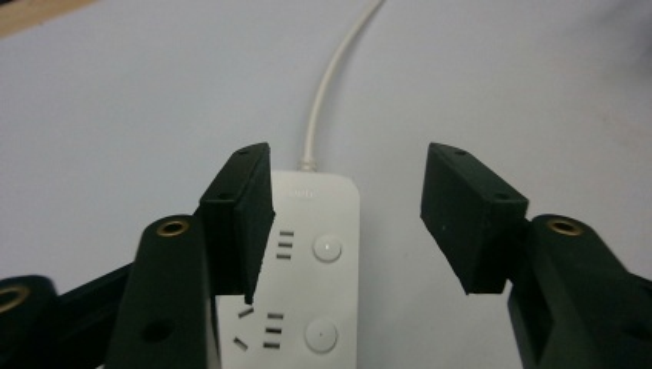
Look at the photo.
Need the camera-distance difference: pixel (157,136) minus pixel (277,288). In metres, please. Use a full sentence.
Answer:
The difference in camera distance, pixel (157,136) minus pixel (277,288), is 0.091 m.
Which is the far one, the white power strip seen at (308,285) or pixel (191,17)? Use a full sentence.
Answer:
From the camera's viewpoint, the farther of the white power strip seen at (308,285) and pixel (191,17) is pixel (191,17).
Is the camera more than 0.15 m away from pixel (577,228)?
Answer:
Nope.
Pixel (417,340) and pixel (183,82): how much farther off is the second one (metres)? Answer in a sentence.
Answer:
The distance from the camera to pixel (183,82) minus the distance to pixel (417,340) comes out to 0.107 m.
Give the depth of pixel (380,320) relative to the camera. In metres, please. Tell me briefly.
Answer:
The distance between the lens and pixel (380,320) is 0.184 m.
